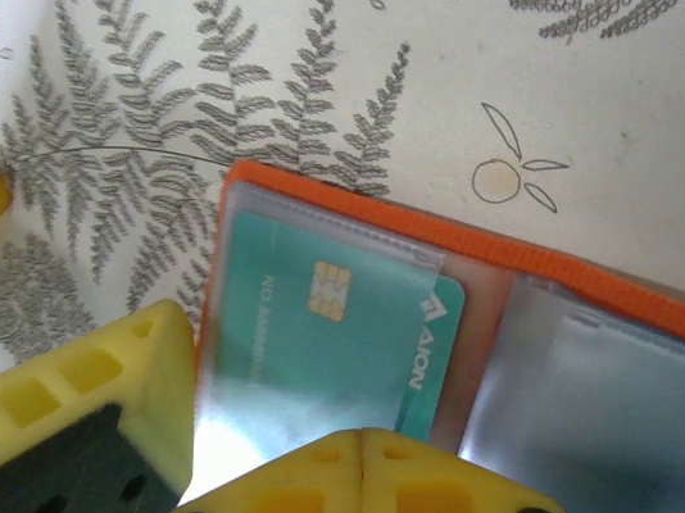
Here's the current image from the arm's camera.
**The teal credit card seen at (326, 322) is how far from point (246, 21), in centimetres? Number only.**
6.9

**What's the camera's distance to the orange card holder seen at (544, 267), in centimetres? Number only.**
8.5

**Checking: how far is the teal credit card seen at (326, 322) from my camera right now, in centimetres? Number only.**
10.9

**How much farther off is point (312, 228) than point (32, 425), in centimetres? Number only.**
2.5

**Depth to point (463, 4), please. Give it in centimetres. Number only.**
8.7

**Work out how far point (409, 64) is from the camera's viewpoint. Give it in centimetres. Number only.**
9.4

**Depth check: which is nearer the camera, point (680, 294) or point (246, 21)?**
point (680, 294)

**How far from the camera would you say point (553, 450) is, in centimetres? Number only.**
8.7

